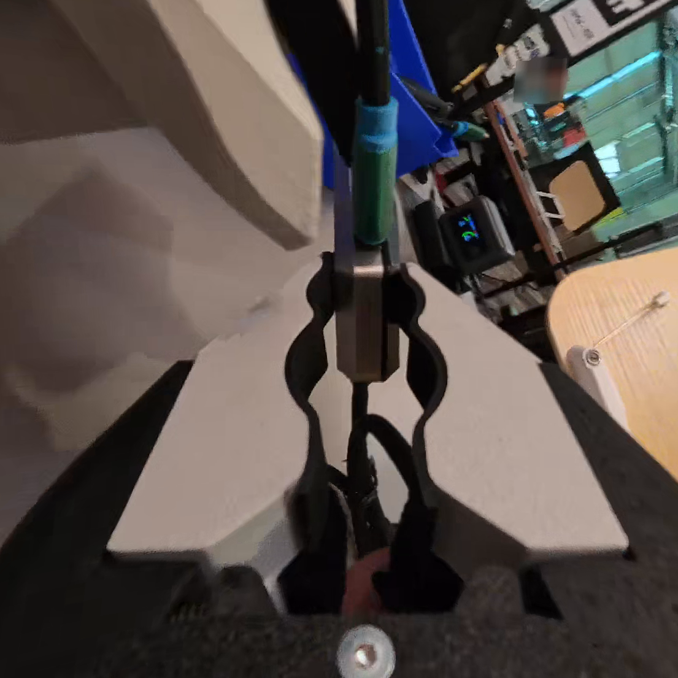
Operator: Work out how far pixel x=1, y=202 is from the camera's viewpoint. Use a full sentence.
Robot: The depth at pixel x=1, y=202 is 0.179 m.
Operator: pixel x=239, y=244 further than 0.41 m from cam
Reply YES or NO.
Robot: NO
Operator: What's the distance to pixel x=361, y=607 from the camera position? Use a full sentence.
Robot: Along the camera's viewing axis, pixel x=361, y=607 is 0.223 m out.
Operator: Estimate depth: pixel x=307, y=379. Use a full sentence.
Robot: Along the camera's viewing axis, pixel x=307, y=379 is 0.102 m out.
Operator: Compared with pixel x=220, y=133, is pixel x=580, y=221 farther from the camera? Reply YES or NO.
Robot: YES
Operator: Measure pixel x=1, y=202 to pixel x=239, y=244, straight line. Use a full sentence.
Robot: Pixel x=1, y=202 and pixel x=239, y=244 are 0.120 m apart.
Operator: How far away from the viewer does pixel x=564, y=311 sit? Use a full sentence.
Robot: Pixel x=564, y=311 has a depth from the camera of 0.380 m.
